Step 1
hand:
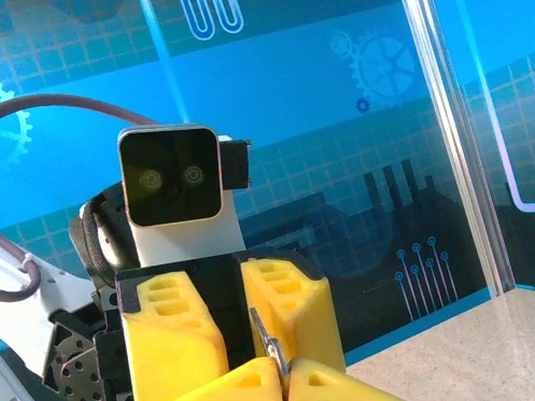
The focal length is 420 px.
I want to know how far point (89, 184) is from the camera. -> 692 millimeters.
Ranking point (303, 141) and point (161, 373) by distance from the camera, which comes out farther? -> Point (303, 141), by depth.
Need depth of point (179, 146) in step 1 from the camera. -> That's 183 millimeters.
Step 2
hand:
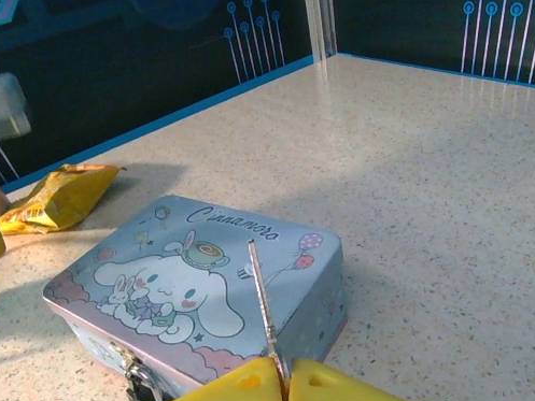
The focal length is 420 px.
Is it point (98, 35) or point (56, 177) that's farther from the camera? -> The farther one is point (98, 35).
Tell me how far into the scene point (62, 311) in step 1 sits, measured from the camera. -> About 297 millimeters from the camera.
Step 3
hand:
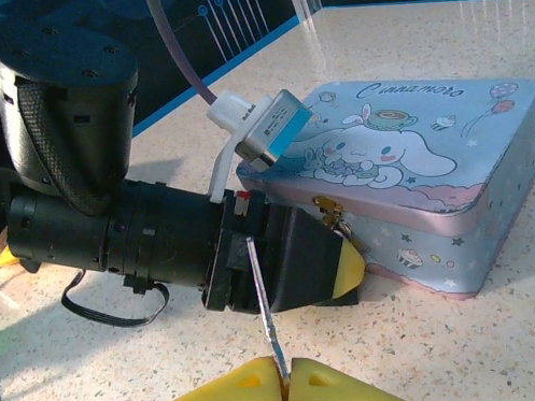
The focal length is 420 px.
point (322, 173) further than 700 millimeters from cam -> Nope
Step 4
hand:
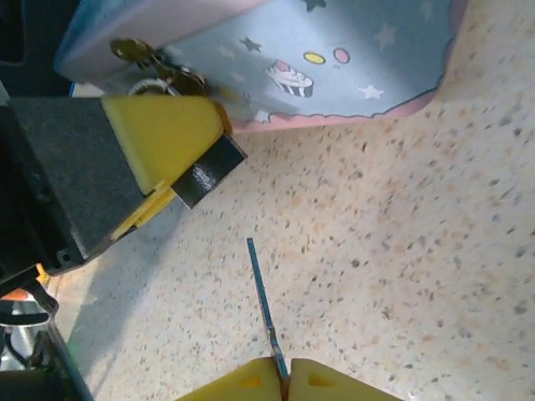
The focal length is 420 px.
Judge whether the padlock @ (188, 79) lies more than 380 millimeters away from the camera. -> Nope
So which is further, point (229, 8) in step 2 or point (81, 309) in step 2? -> Point (229, 8) in step 2, I'd say.
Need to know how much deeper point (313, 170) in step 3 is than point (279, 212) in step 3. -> My estimate is 39 millimeters.
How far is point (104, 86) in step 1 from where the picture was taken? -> 711 millimeters.
